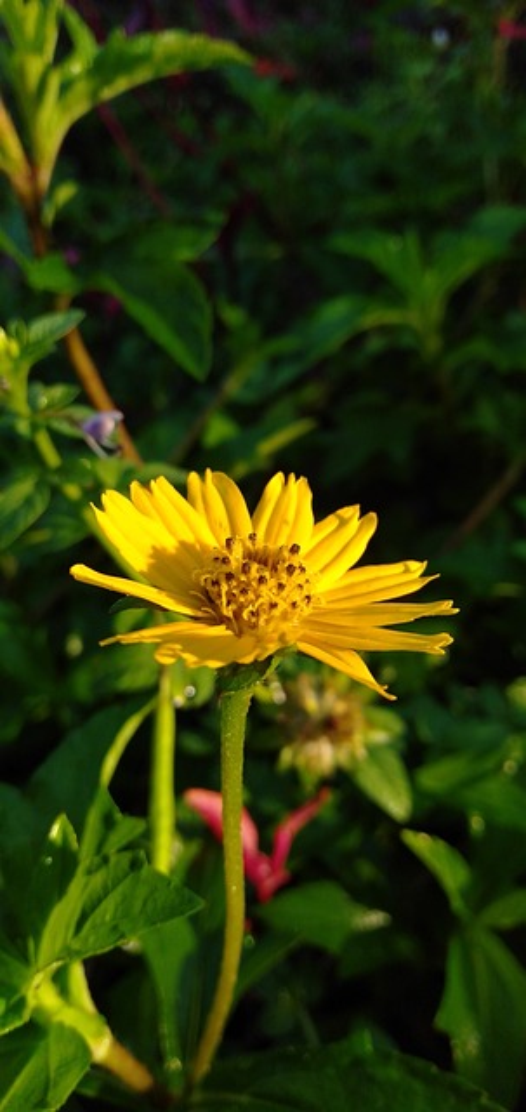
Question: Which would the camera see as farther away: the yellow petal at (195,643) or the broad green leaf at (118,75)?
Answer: The broad green leaf

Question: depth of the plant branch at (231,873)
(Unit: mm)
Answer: 145 millimetres

